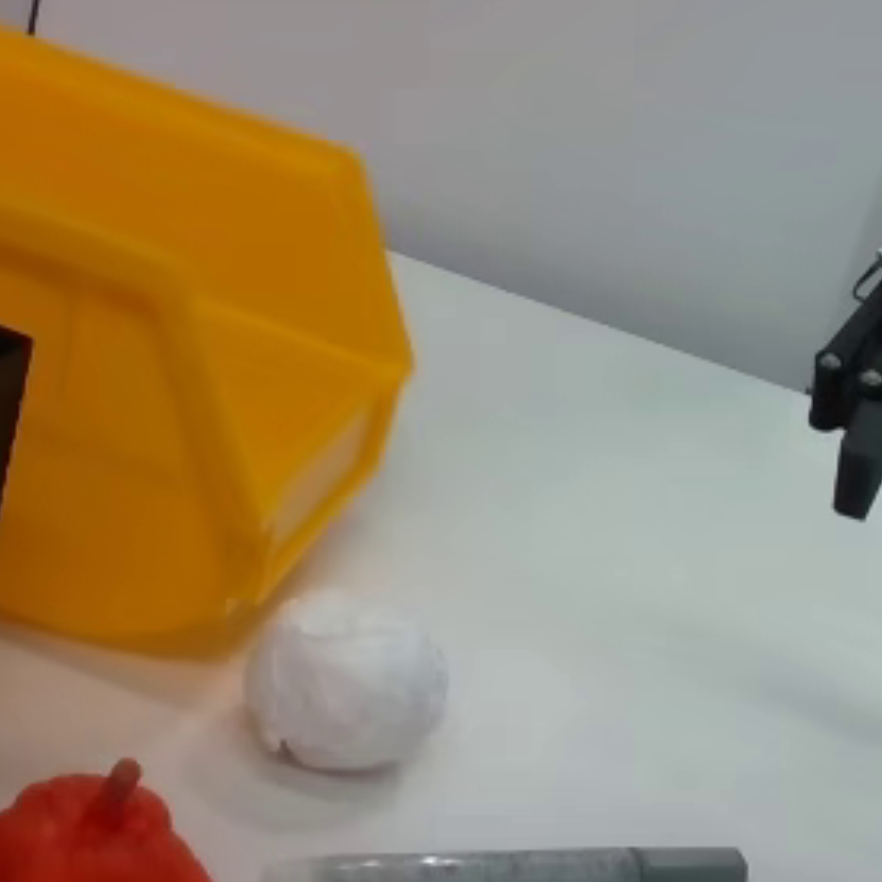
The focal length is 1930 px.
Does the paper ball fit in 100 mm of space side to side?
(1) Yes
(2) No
1
